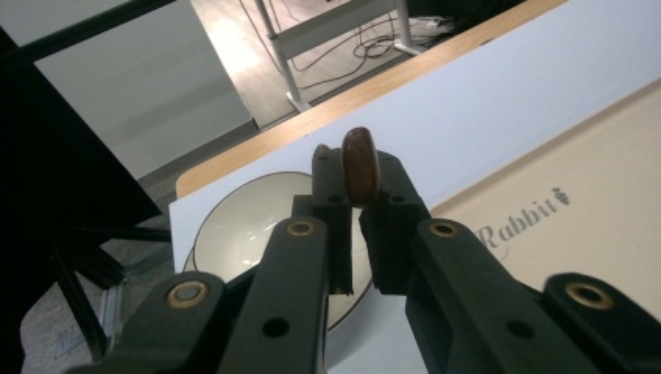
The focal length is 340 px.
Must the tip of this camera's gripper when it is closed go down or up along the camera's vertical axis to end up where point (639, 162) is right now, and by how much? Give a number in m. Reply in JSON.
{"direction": "up", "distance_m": 0.028}

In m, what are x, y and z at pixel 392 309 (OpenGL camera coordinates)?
(0.047, -0.093, -0.257)

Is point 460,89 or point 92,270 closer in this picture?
point 460,89

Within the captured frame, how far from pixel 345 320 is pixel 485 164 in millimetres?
207

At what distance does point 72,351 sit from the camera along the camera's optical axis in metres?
1.183

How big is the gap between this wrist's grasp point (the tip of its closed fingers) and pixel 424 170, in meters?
0.261

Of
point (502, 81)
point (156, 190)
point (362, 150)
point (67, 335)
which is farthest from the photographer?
point (156, 190)

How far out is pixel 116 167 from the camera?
1.206 m

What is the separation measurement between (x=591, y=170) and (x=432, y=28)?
2262 mm

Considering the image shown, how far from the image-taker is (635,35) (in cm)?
42.3

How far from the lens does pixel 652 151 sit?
0.951 ft

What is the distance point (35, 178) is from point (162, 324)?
1.375 metres

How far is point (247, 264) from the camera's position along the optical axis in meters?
0.289

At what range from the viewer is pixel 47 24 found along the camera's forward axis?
4.197 ft

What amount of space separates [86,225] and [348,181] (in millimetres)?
1460

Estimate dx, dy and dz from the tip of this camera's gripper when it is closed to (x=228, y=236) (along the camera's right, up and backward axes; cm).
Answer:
(-9.6, -3.4, -17.4)

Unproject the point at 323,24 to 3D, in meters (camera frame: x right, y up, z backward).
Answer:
(-0.041, 0.936, -1.935)

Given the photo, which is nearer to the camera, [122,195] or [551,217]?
[551,217]

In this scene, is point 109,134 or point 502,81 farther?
point 109,134

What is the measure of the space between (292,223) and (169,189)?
1857 millimetres

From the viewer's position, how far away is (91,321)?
1123 mm

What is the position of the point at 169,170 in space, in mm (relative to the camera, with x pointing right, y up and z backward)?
(-887, 92, -1855)

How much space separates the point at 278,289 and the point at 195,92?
1.875m

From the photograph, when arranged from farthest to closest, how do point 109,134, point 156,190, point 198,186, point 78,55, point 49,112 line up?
point 156,190 > point 109,134 > point 78,55 > point 49,112 > point 198,186

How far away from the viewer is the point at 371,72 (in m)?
2.158

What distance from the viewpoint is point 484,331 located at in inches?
2.01

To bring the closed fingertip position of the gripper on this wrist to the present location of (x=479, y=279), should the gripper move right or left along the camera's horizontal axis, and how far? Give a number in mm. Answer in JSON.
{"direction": "right", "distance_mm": 17}
